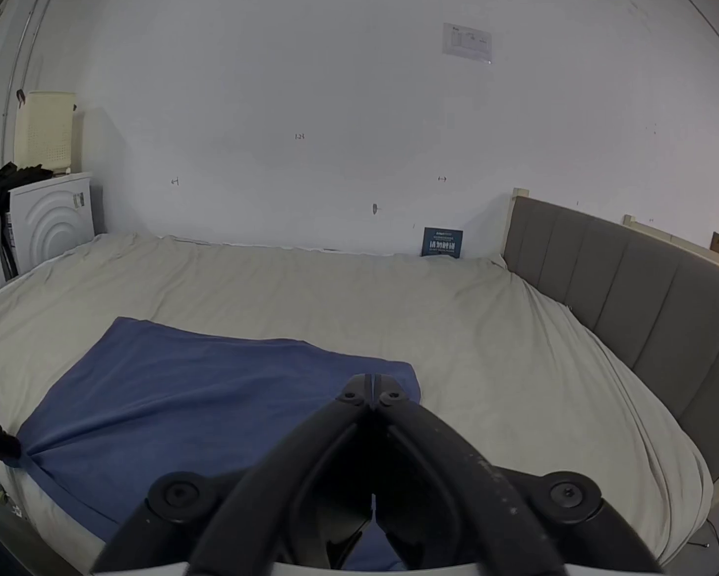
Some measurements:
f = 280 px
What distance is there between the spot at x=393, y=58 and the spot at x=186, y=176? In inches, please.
The distance of the spot at x=393, y=58 from the spot at x=186, y=176 is about 42.2 in.
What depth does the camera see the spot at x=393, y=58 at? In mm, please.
The spot at x=393, y=58 has a depth from the camera of 865 mm.
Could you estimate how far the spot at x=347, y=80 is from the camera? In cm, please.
In this image, the depth of the spot at x=347, y=80 is roughly 91.5 cm.
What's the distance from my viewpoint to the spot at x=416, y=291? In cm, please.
The camera sees the spot at x=416, y=291 at a depth of 79.3 cm.
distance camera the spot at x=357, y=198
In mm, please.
The spot at x=357, y=198 appears at a camera distance of 1122 mm.
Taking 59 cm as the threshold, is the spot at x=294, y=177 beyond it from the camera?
Yep
